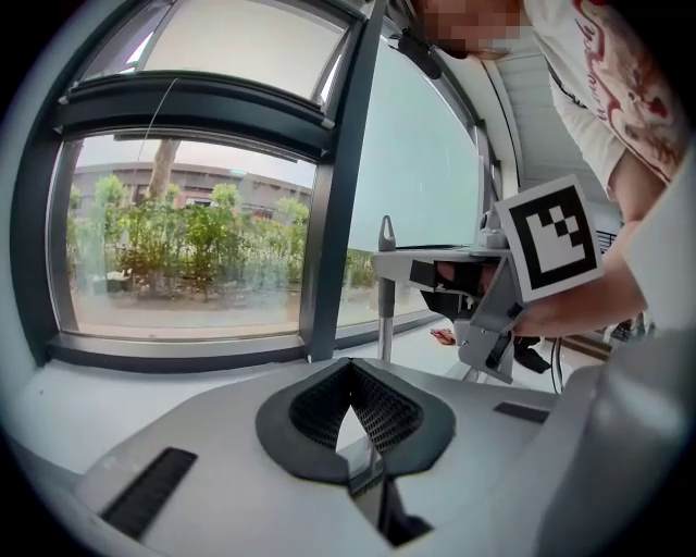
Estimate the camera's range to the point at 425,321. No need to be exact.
97 cm
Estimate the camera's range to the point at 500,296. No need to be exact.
8 cm
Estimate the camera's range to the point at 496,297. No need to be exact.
8 cm
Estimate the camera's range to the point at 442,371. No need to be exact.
51 cm
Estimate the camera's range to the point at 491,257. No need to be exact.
9 cm
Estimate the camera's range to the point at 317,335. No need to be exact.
45 cm
